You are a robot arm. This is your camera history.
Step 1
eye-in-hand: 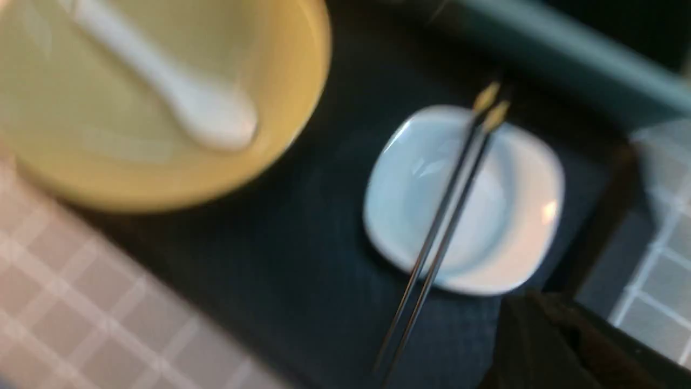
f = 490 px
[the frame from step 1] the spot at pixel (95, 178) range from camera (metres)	0.297
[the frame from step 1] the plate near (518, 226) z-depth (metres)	0.336
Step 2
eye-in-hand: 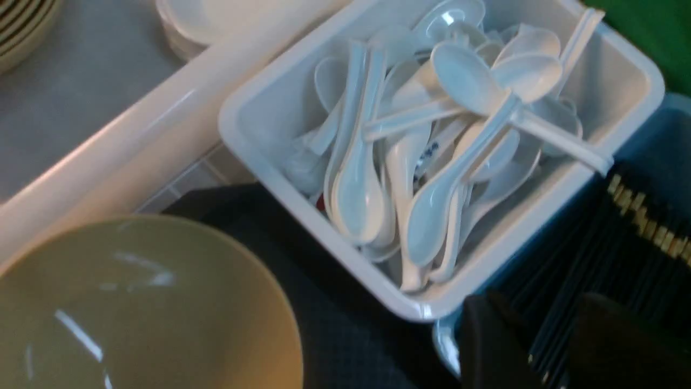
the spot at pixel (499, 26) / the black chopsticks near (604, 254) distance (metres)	0.227
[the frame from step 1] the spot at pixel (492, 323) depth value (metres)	0.333
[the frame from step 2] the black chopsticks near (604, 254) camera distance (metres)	0.438
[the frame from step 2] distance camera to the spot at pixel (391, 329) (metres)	0.413
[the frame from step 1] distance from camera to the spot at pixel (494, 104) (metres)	0.375
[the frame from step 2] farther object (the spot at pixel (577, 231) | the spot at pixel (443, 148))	spot at pixel (577, 231)
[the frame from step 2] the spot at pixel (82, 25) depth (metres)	0.483
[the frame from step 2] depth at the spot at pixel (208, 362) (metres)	0.388
